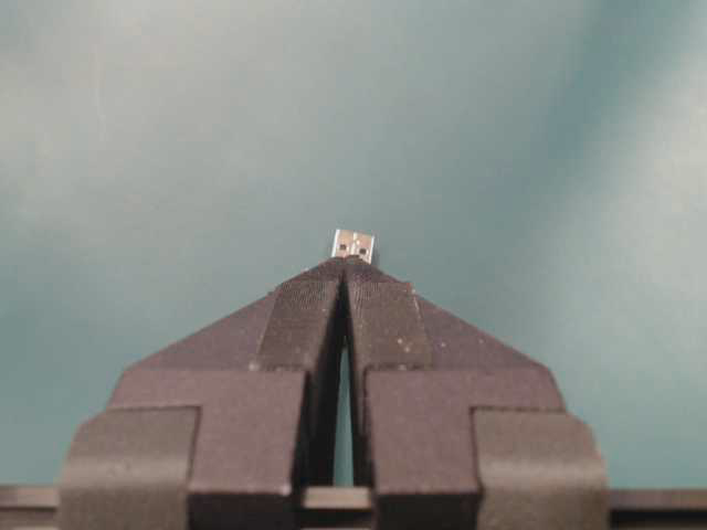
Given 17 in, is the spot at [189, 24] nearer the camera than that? yes
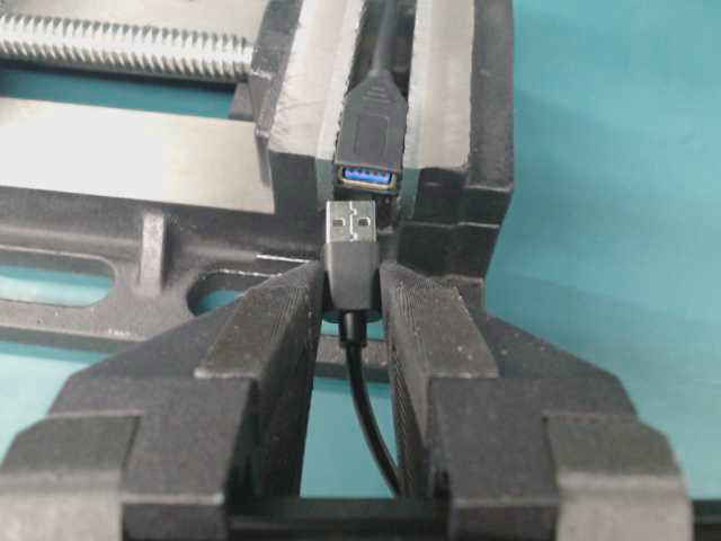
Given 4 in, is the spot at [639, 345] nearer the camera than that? no
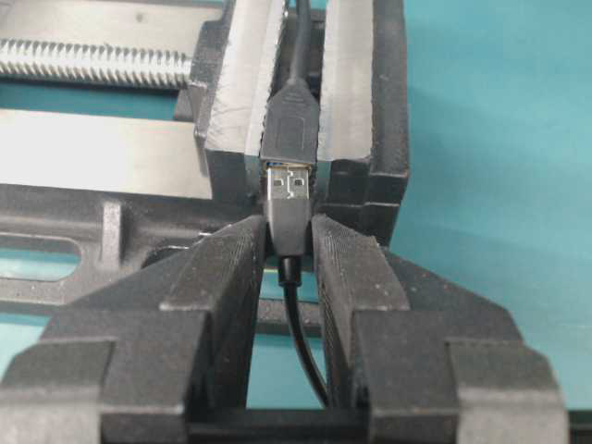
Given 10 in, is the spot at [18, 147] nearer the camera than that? yes
